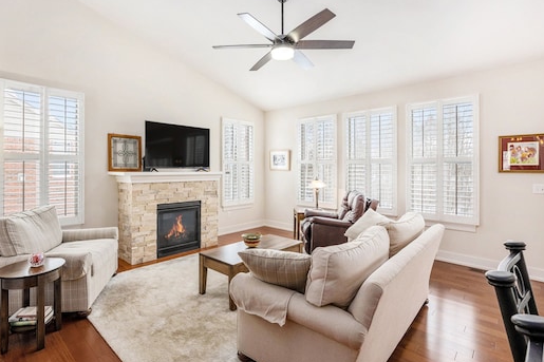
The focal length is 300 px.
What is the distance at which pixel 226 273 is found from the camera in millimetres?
3011

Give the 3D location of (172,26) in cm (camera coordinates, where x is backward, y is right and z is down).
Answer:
(-428, -147, -227)

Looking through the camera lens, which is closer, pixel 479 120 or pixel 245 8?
pixel 245 8

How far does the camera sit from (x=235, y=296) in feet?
6.77

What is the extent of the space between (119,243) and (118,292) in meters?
1.37

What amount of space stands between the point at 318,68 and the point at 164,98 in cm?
263

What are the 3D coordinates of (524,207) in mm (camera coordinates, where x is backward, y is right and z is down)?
(-4084, 3198, 327)

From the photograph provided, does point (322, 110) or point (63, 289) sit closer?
point (63, 289)

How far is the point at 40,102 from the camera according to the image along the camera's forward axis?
370 cm

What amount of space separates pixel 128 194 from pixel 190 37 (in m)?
2.54

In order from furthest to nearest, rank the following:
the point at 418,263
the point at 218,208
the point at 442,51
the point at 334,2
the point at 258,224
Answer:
the point at 258,224
the point at 218,208
the point at 442,51
the point at 334,2
the point at 418,263

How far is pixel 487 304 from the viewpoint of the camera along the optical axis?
3257 millimetres

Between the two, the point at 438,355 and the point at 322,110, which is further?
the point at 322,110

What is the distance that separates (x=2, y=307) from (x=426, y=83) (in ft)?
18.5

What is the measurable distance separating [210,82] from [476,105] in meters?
4.33

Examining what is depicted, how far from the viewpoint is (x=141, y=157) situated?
15.5 feet

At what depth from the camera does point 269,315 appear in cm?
188

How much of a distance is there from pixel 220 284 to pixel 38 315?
1.77m

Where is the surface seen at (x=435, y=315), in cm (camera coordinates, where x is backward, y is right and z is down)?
(-302, 154, 126)

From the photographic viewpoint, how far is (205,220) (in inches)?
205

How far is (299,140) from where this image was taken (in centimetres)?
636

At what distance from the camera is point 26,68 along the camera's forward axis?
3583mm

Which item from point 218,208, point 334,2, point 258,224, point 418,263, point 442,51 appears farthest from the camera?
point 258,224
